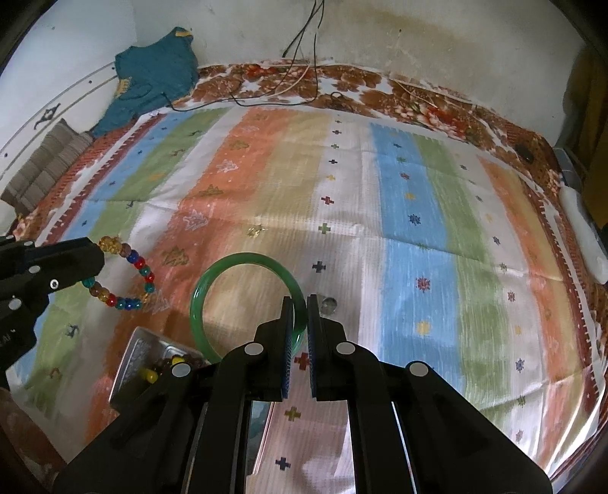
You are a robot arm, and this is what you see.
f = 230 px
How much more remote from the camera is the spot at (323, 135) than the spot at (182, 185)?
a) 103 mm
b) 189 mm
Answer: a
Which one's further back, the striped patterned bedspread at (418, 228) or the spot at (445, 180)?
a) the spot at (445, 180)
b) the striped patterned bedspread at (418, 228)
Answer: a
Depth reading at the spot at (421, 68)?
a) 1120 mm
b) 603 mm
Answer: b
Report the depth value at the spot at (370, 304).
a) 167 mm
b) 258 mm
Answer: b
